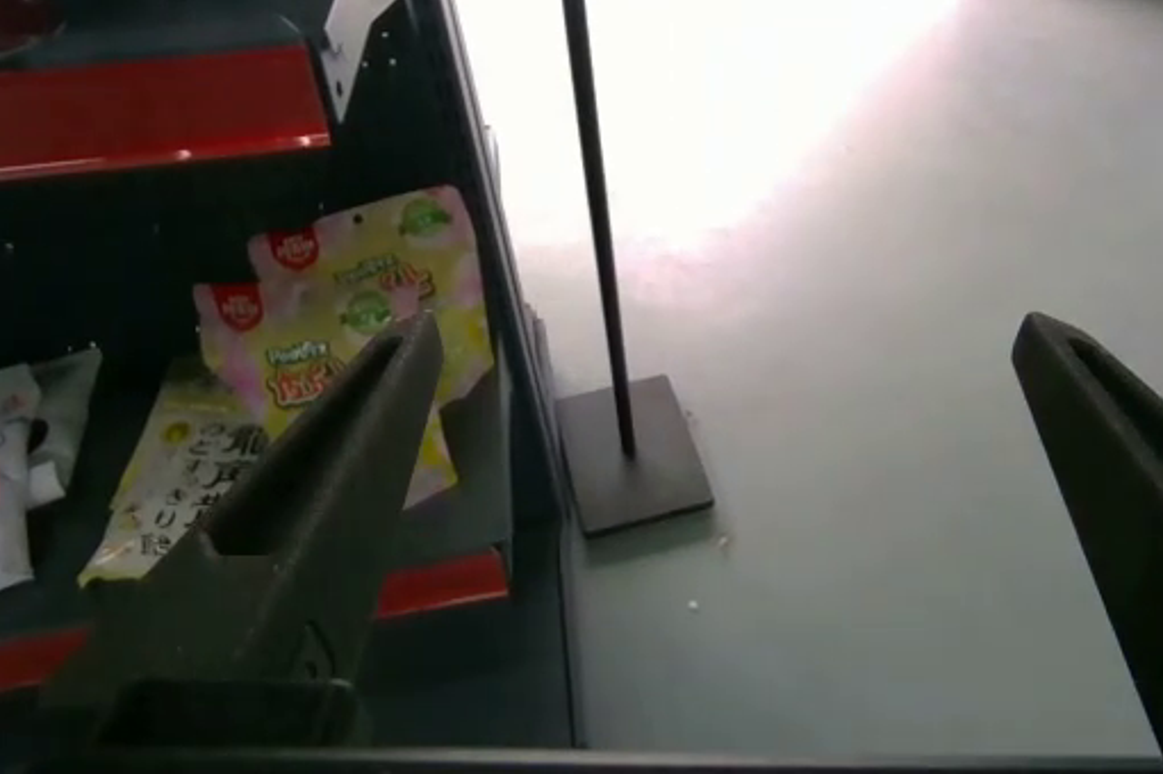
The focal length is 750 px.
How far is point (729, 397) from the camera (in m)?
1.421
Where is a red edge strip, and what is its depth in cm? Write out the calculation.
Position in the image: (205, 105)
Edges: (125, 62), (136, 166)
Size in the image = sqrt((136 - 125)^2 + (166 - 62)^2) = 105 px
Physical size ≈ 4.1 cm
Depth = focal length * physical size / size in the image = 750 * 4.1 / 105 = 29.3 cm
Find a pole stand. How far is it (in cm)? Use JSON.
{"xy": [636, 490], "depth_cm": 123.1}
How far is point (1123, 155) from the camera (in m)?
1.977
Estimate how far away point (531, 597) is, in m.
0.990
